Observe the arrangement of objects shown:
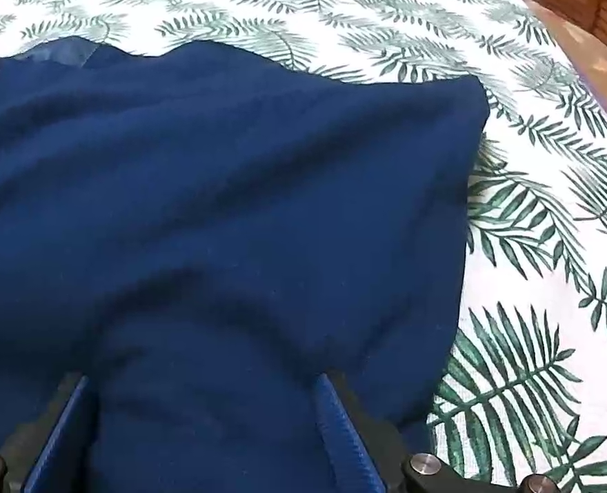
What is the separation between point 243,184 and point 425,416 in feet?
0.343

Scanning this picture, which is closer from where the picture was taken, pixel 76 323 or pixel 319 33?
pixel 76 323

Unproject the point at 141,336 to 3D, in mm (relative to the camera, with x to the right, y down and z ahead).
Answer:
(-46, 26, 114)

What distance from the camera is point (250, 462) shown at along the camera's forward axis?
97mm

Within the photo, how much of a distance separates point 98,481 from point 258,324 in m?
0.064

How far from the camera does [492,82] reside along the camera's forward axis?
0.388 meters

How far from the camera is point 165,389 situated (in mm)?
106

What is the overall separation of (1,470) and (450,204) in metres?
0.183

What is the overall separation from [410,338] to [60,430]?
106mm

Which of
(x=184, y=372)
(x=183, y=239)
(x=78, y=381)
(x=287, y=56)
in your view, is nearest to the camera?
(x=78, y=381)

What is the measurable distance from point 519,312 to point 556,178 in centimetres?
17.3

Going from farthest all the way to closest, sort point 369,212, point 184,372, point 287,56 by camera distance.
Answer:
point 287,56
point 369,212
point 184,372

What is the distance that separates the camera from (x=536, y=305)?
0.563 feet

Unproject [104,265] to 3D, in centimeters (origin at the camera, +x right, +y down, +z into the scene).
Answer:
(-6.2, 0.6, 12.3)

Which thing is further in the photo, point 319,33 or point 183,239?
point 319,33

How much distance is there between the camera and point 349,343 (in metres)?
0.127

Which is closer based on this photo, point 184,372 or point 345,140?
point 184,372

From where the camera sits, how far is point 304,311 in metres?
0.130

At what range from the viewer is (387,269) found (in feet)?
0.485

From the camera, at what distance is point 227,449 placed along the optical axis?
9.8 centimetres

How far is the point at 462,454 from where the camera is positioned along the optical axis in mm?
118

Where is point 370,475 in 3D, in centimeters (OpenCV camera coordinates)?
(1.5, 4.2, 7.2)

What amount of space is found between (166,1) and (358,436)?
0.596m
